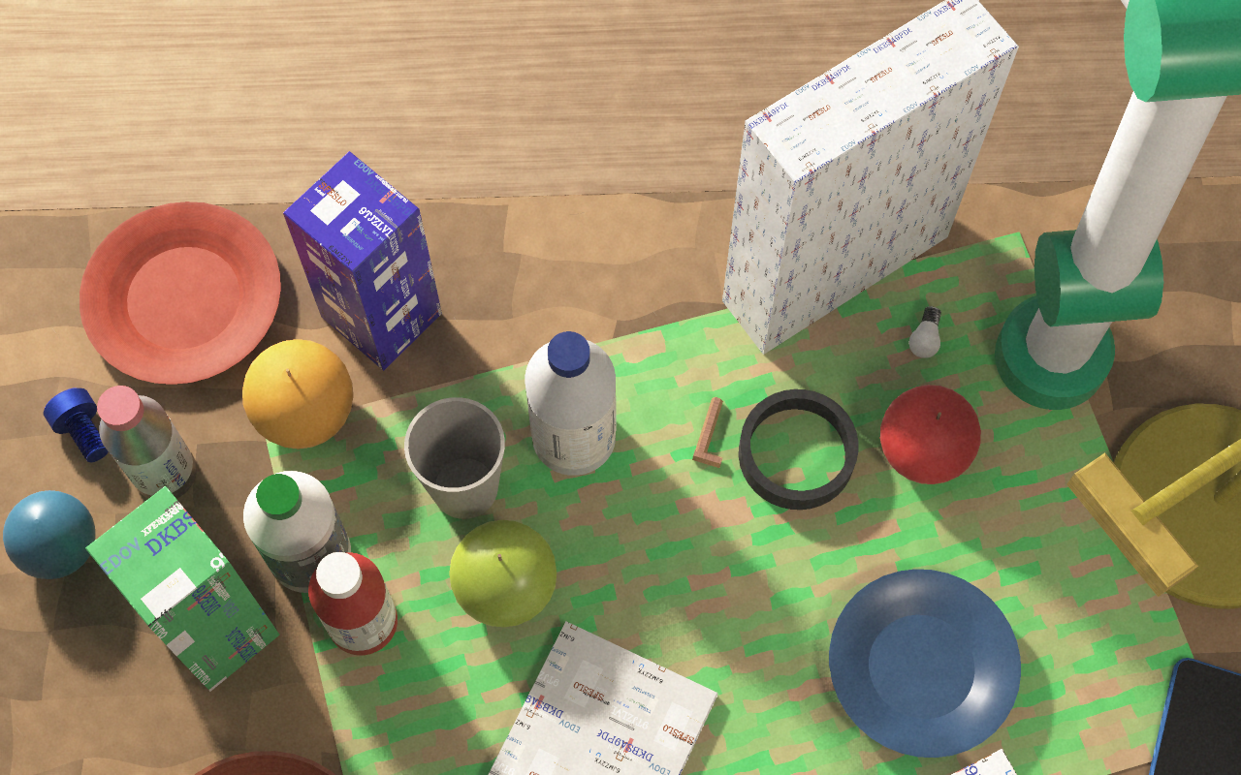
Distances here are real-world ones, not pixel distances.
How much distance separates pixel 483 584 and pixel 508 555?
2.8 centimetres

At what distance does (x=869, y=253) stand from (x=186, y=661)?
23.34 inches

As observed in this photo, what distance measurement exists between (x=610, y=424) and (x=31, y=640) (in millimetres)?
467

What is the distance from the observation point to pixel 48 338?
148.3 cm

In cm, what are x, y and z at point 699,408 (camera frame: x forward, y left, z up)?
(146.0, -6.3, -1.7)

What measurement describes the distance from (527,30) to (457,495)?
3.731ft

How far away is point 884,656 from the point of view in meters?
1.382

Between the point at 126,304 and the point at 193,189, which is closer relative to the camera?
the point at 126,304

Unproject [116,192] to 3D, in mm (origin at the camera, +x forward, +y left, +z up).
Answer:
(2260, 618, 240)

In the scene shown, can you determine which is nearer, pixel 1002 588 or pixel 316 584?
pixel 316 584

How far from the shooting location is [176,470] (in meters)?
1.395

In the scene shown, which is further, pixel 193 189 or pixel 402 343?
pixel 193 189

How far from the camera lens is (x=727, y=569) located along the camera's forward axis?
1.411m

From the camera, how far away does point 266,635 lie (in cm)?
137.1

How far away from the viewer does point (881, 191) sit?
4.337ft

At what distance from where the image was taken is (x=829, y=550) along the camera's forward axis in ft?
4.648

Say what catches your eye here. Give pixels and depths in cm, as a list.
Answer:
- bulb (927,334): 145.7 cm
- plate (925,663): 138.0 cm

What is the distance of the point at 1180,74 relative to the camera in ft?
3.458
